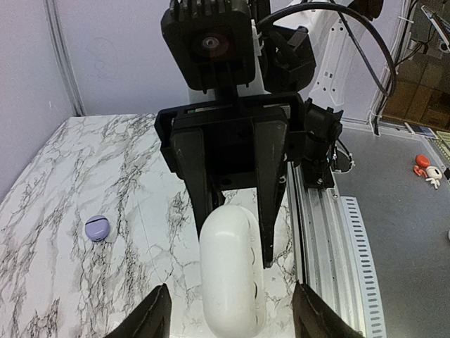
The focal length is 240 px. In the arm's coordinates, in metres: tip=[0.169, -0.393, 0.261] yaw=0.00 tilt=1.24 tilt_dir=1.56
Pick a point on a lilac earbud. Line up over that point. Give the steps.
Lilac earbud: at (97, 224)
Going straight down, the gripper lands at: (231, 297)
Gap right in the picture: about -0.235 m
Gap up in the picture: about 0.180 m
Picture right, in the arm's axes = (cos(yaw), sin(yaw)) = (cos(0.00), sin(0.00)) = (1.000, 0.000)
Picture up, in the arm's axes = (-sin(yaw), cos(yaw)) = (0.000, 1.000)
Move = gap right * picture right + gap up * picture up = -0.235 * (1.000, 0.000) + 0.180 * (0.000, 1.000) = (-0.235, 0.180) m
Target = tip + move = (0.169, -0.393) + (-0.235, 0.180) = (-0.066, -0.213) m
Distance to move = sqrt((-0.235)^2 + 0.180^2) = 0.296 m
Lined up to begin with (within 0.02 m)? 0.296 >= 0.02, so no
